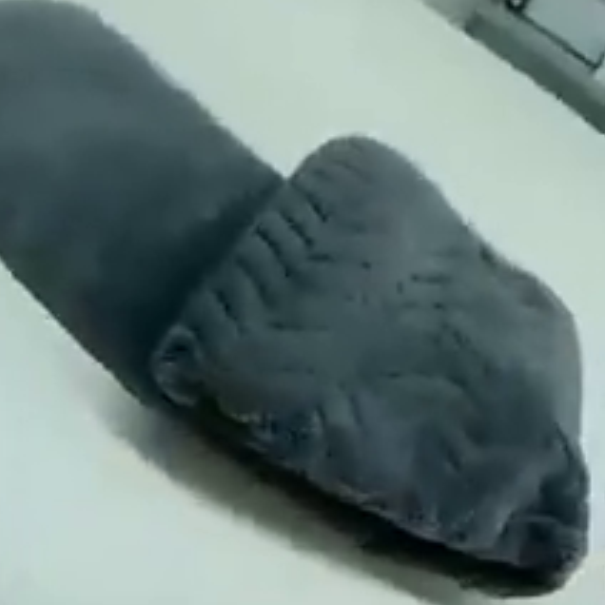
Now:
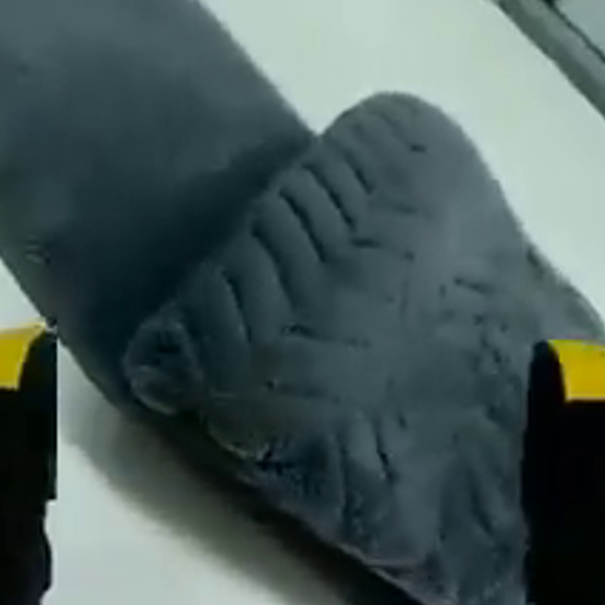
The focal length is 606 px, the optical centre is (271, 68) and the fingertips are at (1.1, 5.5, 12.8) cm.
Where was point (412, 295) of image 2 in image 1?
[371, 293]
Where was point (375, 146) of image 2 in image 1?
[334, 183]
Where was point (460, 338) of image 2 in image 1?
[422, 322]
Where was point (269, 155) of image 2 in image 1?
[250, 201]
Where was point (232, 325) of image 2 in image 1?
[226, 328]
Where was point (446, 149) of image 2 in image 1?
[394, 177]
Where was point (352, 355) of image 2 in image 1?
[323, 342]
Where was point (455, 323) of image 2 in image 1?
[415, 311]
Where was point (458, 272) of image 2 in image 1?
[414, 271]
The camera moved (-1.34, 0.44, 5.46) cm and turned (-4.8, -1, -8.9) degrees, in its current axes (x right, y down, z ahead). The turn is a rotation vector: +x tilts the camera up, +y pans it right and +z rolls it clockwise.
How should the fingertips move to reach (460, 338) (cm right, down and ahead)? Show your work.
Same point in image 1: (422, 322)
Lens distortion: too large to triangulate
Estimated depth ≈ 17.6 cm
Right of the camera ≈ 6.1 cm
Down from the camera ≈ 8.8 cm
Offset = (right, down, depth) - fingertips = (6.1, 8.8, 17.6) - (1.1, 5.5, 12.8) = (5.0, 3.3, 4.8) cm
If I closed now, would that point be between the fingertips? no
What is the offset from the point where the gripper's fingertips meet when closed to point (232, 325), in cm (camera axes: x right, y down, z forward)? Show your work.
Same point in image 1: (226, 328)
Lens distortion: too large to triangulate
Estimated depth ≈ 13.4 cm
Right of the camera ≈ -0.9 cm
Down from the camera ≈ 6.1 cm
Offset = (right, down, depth) - fingertips = (-0.9, 6.1, 13.4) - (1.1, 5.5, 12.8) = (-2.0, 0.6, 0.6) cm
If I closed now, would that point be between the fingertips? maybe
